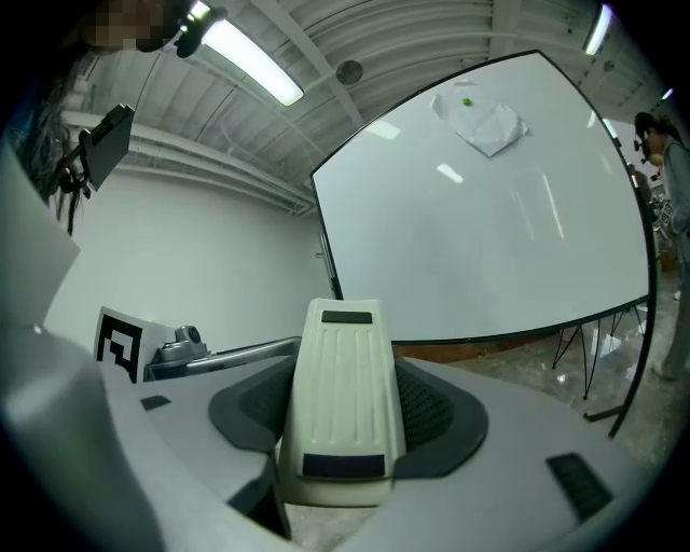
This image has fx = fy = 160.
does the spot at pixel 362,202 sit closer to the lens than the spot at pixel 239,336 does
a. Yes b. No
a
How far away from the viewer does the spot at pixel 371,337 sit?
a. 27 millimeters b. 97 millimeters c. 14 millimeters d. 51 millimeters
b
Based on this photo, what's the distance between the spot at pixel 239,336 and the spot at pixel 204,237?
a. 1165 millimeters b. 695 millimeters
a
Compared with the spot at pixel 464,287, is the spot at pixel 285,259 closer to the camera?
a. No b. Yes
a
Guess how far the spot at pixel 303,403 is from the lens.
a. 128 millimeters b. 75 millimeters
b
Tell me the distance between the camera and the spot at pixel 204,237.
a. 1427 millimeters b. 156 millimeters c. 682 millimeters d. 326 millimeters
a
